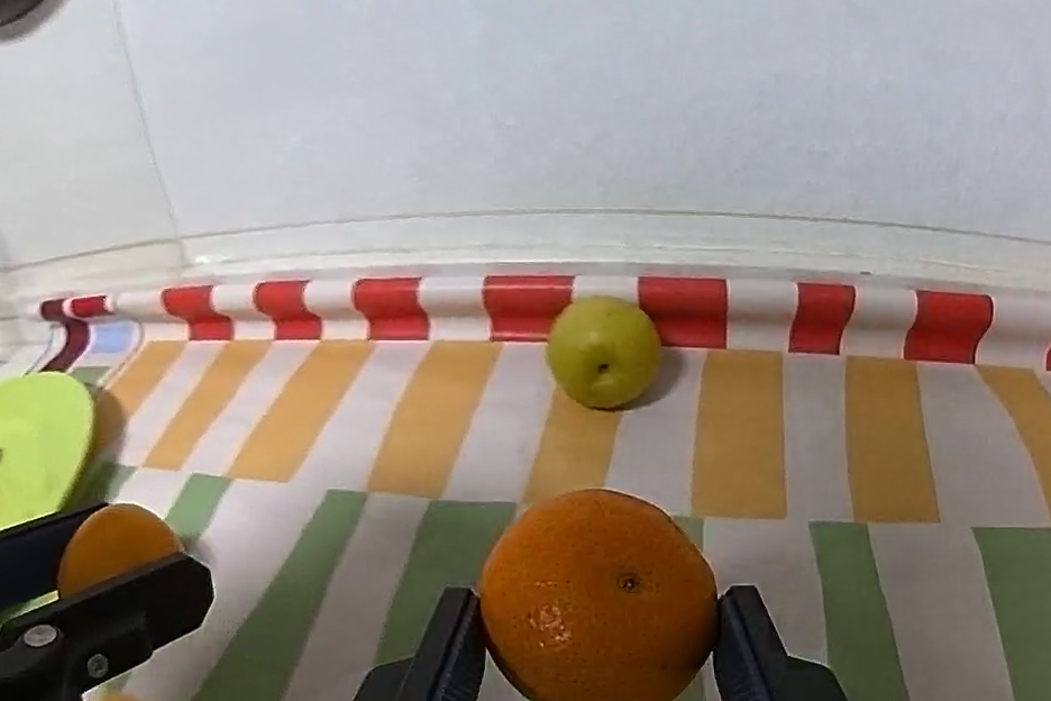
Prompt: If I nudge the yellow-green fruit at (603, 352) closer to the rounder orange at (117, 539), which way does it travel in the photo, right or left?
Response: left

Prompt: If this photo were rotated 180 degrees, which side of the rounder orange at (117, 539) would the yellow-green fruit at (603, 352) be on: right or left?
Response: left

